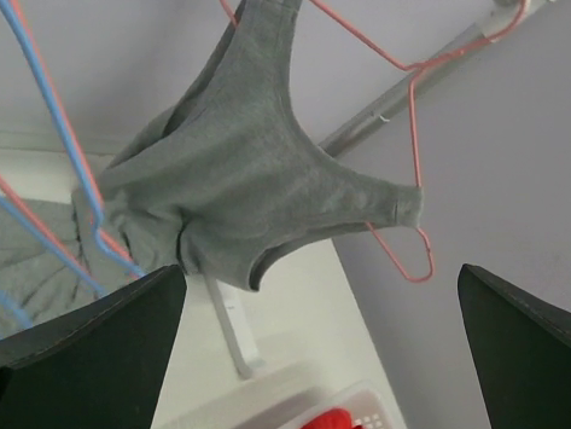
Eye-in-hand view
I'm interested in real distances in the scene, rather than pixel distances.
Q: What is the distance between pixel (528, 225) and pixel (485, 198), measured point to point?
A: 8.0 centimeters
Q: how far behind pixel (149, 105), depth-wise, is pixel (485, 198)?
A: 10.8 centimeters
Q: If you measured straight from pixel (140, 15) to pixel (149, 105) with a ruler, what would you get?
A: 16.1 centimeters
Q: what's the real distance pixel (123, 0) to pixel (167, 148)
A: 14.8 centimeters
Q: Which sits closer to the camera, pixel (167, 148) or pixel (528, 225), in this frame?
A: pixel (167, 148)
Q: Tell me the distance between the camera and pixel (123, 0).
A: 47.5 centimeters
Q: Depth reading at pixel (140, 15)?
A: 49.9 centimeters
